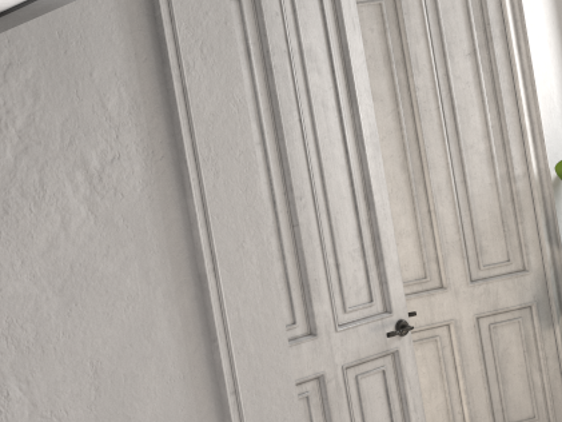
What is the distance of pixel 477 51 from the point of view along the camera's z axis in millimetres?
6292

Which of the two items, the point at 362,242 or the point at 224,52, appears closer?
the point at 224,52

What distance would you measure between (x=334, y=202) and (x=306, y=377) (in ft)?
2.69

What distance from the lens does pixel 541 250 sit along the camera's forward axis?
20.9 feet

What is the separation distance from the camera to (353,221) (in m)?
5.53

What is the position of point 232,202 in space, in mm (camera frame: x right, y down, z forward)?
(-204, -36, 5027)

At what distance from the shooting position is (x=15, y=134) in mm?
4394

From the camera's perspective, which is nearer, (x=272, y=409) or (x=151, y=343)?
(x=151, y=343)

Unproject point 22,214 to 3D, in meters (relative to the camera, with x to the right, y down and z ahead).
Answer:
(-0.96, 0.01, 4.38)

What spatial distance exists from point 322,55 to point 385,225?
2.81 ft

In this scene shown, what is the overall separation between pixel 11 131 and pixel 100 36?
0.57m

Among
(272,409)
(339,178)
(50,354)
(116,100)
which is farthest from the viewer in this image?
(339,178)

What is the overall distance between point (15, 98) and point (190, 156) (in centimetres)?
81

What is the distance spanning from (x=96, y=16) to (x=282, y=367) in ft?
5.52

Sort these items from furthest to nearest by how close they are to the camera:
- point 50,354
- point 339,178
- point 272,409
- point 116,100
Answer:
point 339,178 → point 272,409 → point 116,100 → point 50,354

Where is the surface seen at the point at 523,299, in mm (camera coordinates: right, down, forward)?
(1300, 475, 6330)

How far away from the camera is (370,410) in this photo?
216 inches

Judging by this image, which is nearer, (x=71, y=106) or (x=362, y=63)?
(x=71, y=106)

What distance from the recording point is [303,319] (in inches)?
208

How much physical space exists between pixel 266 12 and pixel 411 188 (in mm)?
1400

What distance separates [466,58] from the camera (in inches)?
247

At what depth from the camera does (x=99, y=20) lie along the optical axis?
468 centimetres

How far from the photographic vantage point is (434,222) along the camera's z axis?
20.3 ft
